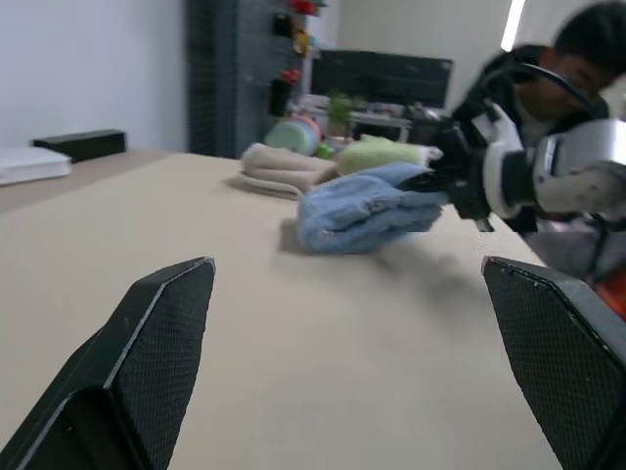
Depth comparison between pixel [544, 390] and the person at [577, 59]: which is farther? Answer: The person at [577, 59].
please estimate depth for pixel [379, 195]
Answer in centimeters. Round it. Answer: Around 37 cm.
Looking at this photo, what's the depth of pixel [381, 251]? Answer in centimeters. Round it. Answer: Around 40 cm.
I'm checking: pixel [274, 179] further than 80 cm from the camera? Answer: No.
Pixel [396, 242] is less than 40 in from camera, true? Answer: Yes.
